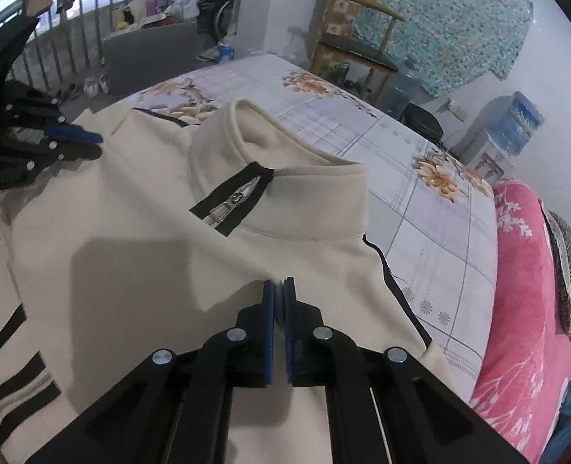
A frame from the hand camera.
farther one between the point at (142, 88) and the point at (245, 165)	The point at (142, 88)
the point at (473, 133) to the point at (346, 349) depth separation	112.7cm
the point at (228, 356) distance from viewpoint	6.7cm
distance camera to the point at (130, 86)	100.2cm
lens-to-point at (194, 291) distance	14.7cm
